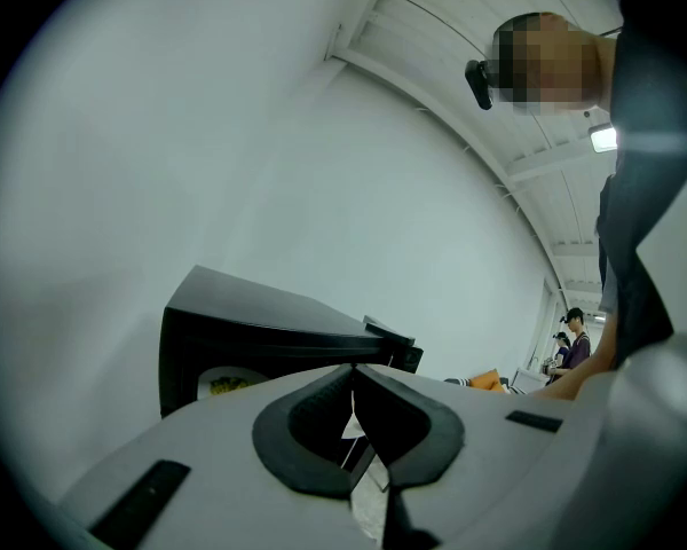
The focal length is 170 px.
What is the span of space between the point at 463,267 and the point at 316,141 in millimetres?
1364

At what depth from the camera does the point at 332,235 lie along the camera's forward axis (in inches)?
35.82

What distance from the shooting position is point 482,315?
51.37 inches

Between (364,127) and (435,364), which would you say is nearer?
(364,127)

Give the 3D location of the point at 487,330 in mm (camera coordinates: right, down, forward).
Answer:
(1413, 546, 1344)

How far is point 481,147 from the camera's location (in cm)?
108.7

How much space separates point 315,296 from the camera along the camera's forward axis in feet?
2.937

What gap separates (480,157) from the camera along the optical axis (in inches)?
47.92

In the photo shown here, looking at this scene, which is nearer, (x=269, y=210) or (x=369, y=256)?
(x=269, y=210)

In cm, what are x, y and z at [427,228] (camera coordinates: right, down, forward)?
(57.3, -32.2, 108.7)

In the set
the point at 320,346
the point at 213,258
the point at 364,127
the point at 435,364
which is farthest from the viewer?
the point at 435,364

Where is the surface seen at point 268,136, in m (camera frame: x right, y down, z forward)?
(-0.416, -0.754, 0.764)

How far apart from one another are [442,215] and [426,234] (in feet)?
0.755

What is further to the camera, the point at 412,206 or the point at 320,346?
the point at 412,206

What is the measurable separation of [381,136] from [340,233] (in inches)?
29.81

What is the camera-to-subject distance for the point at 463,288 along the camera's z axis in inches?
47.60

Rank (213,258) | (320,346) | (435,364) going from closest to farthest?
(320,346)
(213,258)
(435,364)

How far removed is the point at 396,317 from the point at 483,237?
1141mm

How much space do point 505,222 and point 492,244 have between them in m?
0.427

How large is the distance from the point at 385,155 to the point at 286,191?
0.681 meters

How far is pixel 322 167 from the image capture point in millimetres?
875

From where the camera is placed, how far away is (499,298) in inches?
54.55

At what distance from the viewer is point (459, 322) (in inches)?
47.84
